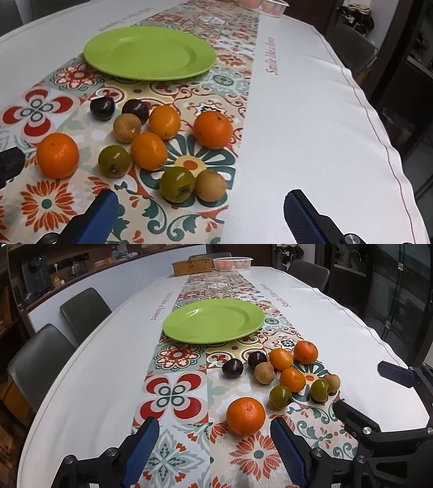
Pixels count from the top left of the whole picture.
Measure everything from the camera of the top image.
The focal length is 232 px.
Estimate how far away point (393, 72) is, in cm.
139.9
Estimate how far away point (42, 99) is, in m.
0.246
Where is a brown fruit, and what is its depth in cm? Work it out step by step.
Position in the image: (211, 185)
Opposite edges: (211, 170), (211, 202)
Apparent size = 202 - 170 = 32 px
Actual size ≈ 2.6 cm
Depth = focal length · actual size / apparent size = 232 · 2.6 / 32 = 18.9 cm
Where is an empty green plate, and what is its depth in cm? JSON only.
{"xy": [150, 53], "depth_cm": 37.5}
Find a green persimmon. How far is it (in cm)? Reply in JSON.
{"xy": [177, 184], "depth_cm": 17.2}
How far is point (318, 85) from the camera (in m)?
0.432
